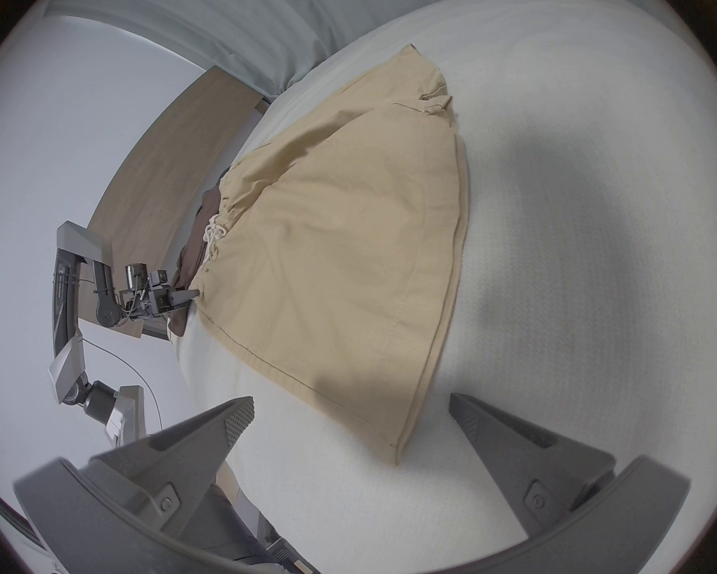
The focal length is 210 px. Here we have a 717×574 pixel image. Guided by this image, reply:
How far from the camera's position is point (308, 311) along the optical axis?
15.6 cm

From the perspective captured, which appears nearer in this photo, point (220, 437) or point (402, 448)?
point (220, 437)

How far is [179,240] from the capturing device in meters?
0.755

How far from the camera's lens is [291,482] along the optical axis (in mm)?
109

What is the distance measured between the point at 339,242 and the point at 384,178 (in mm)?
59

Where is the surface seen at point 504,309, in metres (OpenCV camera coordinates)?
(0.063, 0.009, 0.079)

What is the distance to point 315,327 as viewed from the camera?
14.6 cm

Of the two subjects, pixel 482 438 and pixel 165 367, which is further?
pixel 165 367

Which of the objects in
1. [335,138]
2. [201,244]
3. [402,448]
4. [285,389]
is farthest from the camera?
[201,244]

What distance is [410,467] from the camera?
0.252 feet

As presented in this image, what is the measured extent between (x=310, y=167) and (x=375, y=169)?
82mm

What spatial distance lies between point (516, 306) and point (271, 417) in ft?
0.581

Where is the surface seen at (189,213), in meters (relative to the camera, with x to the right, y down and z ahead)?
(-0.780, -0.346, 0.783)

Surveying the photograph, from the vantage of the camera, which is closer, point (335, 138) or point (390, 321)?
point (390, 321)

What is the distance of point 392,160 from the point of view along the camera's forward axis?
0.457 ft

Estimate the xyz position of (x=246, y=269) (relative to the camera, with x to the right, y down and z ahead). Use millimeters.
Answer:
(-141, -23, 246)

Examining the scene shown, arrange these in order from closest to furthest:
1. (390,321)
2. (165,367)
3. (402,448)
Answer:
(402,448) < (390,321) < (165,367)

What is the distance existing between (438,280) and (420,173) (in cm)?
7.8

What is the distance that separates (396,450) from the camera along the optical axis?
84mm

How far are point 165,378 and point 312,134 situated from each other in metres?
1.161

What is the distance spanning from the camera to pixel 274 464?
0.123 metres

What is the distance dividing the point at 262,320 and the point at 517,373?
199 millimetres

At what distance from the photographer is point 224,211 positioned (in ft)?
1.048
